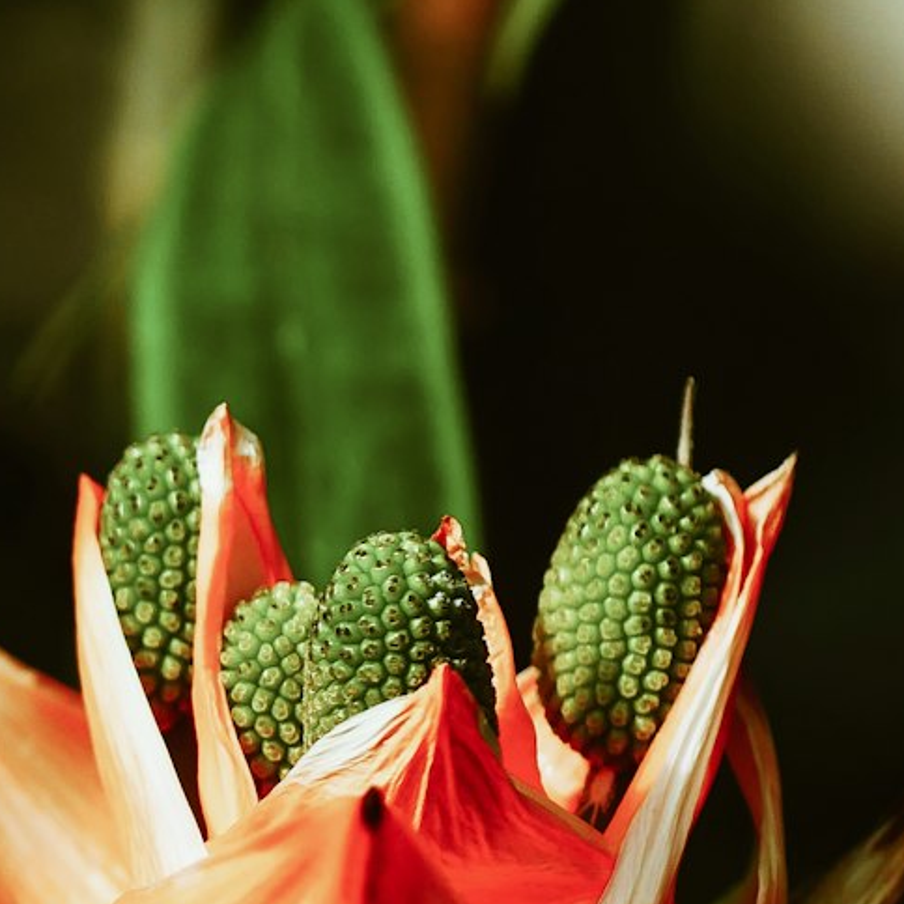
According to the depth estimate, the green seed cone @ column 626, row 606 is ten inches from the camera.
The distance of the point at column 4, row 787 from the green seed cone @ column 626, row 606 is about two inches.
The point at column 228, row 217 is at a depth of thirteen inches.
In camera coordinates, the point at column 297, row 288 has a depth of thirteen inches.
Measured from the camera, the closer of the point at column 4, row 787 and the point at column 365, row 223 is the point at column 4, row 787.
